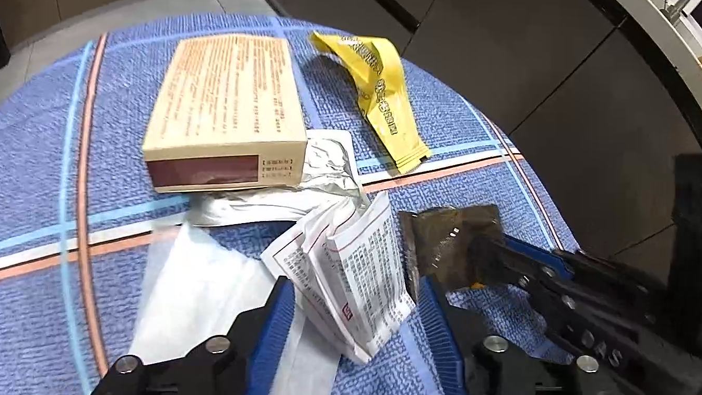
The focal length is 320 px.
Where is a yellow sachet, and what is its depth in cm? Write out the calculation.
Pixel: (382, 92)
Edge pixels: (358, 105), (405, 74)
Apparent span = √((405 − 358)² + (105 − 74)²) = 56 px
Physical span ≈ 3.8 cm
Distance from the camera = focal length × physical span / apparent span = 320 × 3.8 / 56 = 21.7 cm
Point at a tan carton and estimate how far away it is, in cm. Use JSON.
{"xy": [224, 101], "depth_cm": 13.8}
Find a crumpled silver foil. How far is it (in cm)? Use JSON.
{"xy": [324, 164], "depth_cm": 18.3}
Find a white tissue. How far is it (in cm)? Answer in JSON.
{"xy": [198, 295], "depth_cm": 12.7}
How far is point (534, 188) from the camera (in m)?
0.26
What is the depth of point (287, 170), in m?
0.15
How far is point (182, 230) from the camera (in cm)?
14.3
